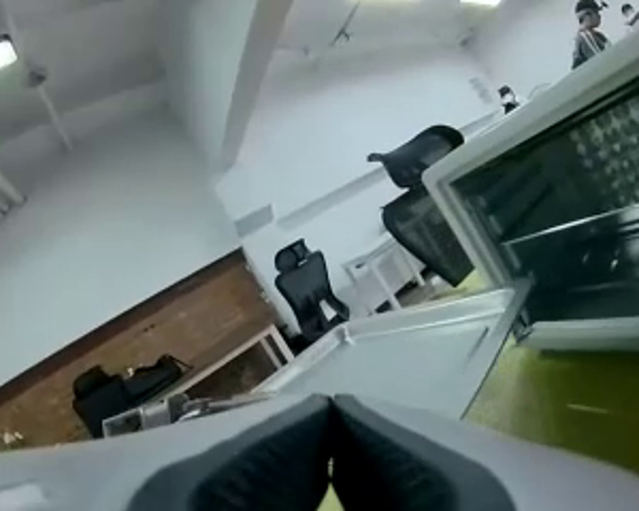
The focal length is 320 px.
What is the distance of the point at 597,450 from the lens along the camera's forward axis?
0.19m

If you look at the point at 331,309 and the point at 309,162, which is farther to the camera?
the point at 309,162

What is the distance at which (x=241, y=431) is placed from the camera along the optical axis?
80mm

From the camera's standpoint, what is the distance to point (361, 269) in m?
3.43

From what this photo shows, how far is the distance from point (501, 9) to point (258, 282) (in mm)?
5712

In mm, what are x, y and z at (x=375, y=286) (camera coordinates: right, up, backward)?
(614, -341, -3462)

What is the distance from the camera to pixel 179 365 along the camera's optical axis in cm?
215.3

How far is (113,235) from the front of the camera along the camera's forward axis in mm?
2627

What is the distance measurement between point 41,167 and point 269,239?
2352mm

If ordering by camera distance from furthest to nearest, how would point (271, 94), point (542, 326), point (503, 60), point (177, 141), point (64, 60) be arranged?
point (503, 60)
point (271, 94)
point (177, 141)
point (64, 60)
point (542, 326)

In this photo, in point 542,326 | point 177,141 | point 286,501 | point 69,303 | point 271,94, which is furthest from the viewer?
point 271,94

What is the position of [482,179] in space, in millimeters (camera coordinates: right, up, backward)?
(201, 92, -362)

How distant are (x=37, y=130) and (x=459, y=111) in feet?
17.84

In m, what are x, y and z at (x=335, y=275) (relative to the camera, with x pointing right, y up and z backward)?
(0.165, -0.212, -3.324)

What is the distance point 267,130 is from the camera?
10.862 ft

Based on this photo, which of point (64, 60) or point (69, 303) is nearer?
point (64, 60)

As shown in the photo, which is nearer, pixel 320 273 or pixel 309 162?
pixel 320 273

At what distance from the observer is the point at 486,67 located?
4834mm

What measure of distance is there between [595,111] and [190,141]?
11.099 ft

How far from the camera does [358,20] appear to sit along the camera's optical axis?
3.33m

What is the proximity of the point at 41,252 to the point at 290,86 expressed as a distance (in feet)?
10.30

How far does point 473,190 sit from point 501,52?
239.17 inches

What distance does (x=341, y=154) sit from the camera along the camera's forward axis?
360.2 cm
